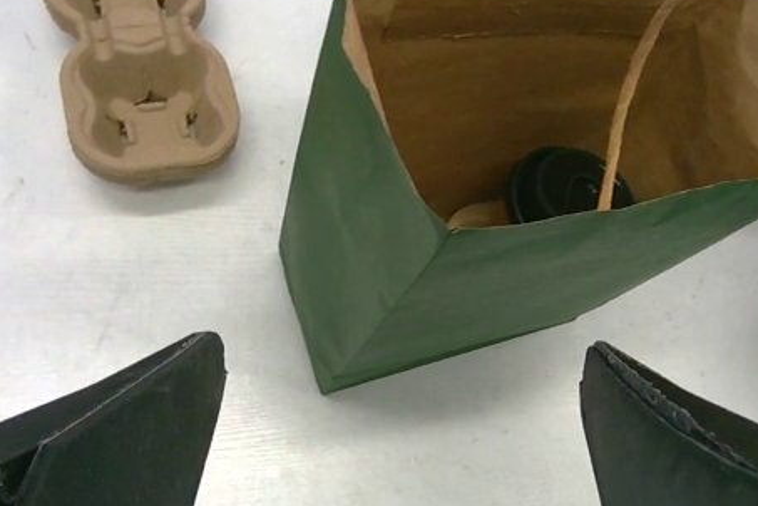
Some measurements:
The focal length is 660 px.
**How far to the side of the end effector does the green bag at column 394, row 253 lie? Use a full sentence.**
The arm's lateral step to align the jaws with the green bag at column 394, row 253 is 0.7 centimetres left.

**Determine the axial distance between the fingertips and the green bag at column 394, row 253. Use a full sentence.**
Measured along the approach axis, the fingertips are short of the green bag at column 394, row 253 by 8.6 centimetres.

